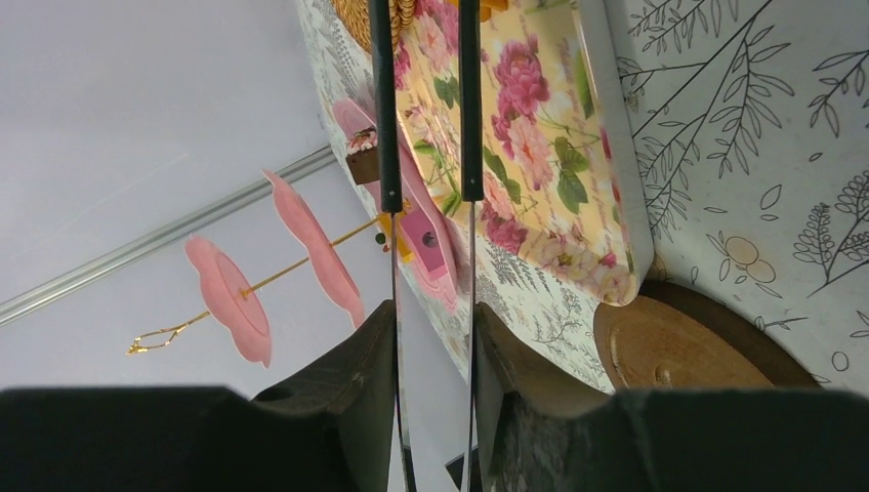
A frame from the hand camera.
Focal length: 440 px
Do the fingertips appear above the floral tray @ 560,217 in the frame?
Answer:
No.
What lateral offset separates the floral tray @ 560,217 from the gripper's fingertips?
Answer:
2 in to the right.
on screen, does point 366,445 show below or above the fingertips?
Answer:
Below.
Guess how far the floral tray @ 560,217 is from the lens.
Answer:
8 in.
